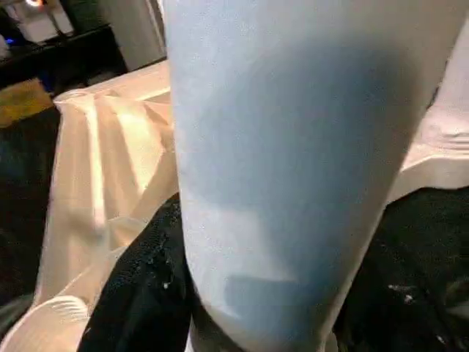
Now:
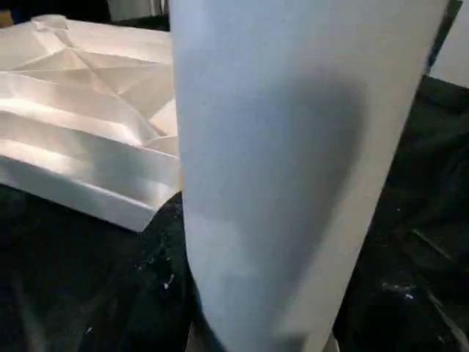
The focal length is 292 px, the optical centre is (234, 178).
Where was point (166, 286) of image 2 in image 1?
on the gripper
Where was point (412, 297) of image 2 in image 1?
on the gripper
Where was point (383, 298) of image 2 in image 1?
on the gripper
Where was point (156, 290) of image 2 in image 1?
on the gripper
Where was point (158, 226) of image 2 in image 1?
on the gripper
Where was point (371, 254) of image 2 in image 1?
on the gripper
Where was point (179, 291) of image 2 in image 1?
on the gripper
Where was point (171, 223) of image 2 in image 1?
on the gripper
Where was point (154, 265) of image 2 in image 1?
on the gripper
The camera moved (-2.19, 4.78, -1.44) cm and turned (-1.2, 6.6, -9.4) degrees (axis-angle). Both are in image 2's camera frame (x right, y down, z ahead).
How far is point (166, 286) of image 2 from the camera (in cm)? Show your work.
In image 1: it moves with the camera, so can't triangulate
Depth by eye: about 6.2 cm
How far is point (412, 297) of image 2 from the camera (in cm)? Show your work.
In image 1: it moves with the camera, so can't triangulate
Depth by eye: about 5.9 cm
